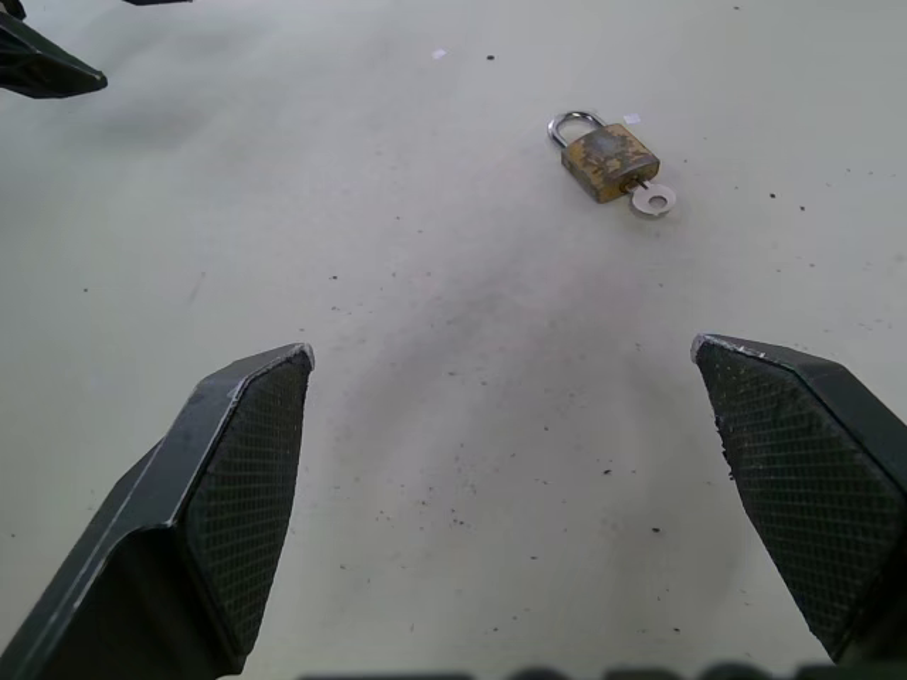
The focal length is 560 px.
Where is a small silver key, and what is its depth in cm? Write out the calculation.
Pixel: (654, 203)
Endpoints: (631, 194), (673, 205)
Size in the image = √((673 − 631)² + (205 − 194)²) = 43 px
True size ≈ 1.3 cm
Depth = focal length × true size / size in the image = 560 × 1.3 / 43 = 16.9 cm
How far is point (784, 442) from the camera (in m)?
0.076
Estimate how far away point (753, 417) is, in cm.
8.4
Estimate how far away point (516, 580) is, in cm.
12.4
